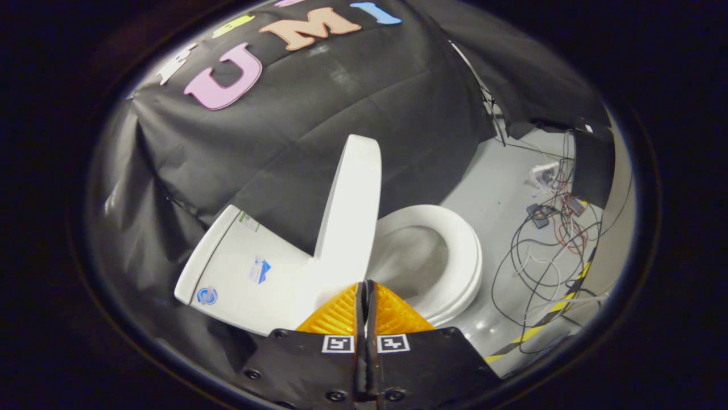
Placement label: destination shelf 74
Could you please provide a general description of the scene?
A wide-angle view shows a white bathroom fixture standing in front of black sheeting decorated with colourful letters. Tangled cables lie on the grey floor to the right, near a strip of yellow and black tape. A gripper with amber-coloured fingers is visible at the bottom of the view.
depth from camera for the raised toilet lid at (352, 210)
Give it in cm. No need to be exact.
14
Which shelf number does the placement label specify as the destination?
Shelf 74.
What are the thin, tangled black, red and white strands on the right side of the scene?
They are electrical cables or wires.
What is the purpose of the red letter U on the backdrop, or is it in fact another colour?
The letter U is pink, not red.
